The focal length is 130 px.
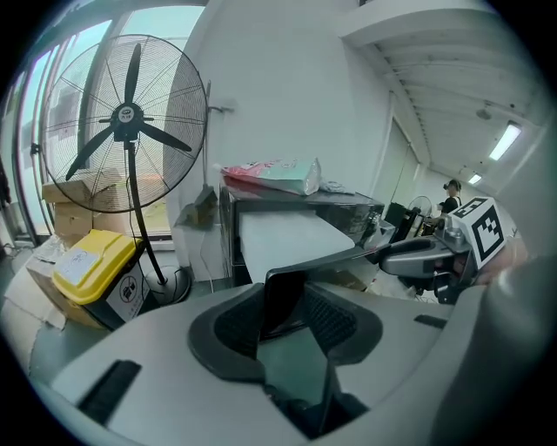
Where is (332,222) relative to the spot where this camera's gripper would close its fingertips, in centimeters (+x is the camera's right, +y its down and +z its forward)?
(12.2, -4.9, 19.9)

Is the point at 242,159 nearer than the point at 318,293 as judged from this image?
No

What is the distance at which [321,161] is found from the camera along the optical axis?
111.2 centimetres

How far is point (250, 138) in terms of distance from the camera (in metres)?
0.777

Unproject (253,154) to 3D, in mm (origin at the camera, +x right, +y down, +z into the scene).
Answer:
(-179, -454, 837)

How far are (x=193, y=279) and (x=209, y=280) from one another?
0.421 feet

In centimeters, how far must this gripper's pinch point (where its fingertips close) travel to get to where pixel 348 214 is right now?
29.1

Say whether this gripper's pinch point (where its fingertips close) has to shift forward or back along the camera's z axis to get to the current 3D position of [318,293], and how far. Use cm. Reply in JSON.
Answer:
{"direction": "back", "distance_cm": 3.2}

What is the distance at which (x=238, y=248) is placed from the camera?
0.239 m

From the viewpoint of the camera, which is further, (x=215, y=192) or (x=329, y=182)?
(x=215, y=192)

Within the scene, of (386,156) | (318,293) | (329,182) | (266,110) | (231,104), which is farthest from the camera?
(386,156)

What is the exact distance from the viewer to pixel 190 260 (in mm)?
771

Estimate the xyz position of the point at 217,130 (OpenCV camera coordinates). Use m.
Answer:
(-0.381, -0.552, 0.664)

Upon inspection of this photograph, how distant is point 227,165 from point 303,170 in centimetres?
71.5

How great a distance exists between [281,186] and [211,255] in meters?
0.774

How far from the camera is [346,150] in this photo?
1.190 m

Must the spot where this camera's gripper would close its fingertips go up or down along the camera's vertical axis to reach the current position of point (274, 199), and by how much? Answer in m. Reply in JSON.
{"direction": "up", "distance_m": 0.092}

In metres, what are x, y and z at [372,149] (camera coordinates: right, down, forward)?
(1.230, -0.946, 1.402)

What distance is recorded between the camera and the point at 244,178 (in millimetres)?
305

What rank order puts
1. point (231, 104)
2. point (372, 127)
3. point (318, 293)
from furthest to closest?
point (372, 127)
point (231, 104)
point (318, 293)

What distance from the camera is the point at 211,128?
64.4 cm

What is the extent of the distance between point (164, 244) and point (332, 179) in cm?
178.2

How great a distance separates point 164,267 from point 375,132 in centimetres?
270.5

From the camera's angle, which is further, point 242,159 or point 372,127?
point 372,127

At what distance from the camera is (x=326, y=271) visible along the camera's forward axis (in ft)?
0.365

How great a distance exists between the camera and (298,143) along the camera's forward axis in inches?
36.81

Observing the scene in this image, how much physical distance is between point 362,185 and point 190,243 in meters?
1.988
